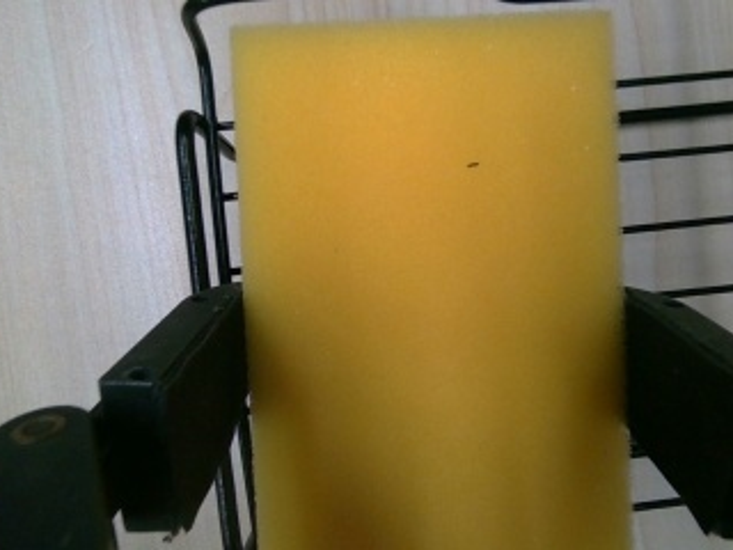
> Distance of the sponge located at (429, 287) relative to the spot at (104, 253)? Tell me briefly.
My estimate is 12.5 centimetres.
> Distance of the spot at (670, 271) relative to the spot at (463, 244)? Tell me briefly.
My estimate is 11.9 centimetres.
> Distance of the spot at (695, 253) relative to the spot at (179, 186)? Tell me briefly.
My estimate is 16.6 centimetres.
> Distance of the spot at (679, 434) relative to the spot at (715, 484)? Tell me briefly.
My estimate is 0.8 centimetres.
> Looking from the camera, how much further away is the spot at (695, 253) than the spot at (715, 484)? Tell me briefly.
Estimated 8.9 centimetres.
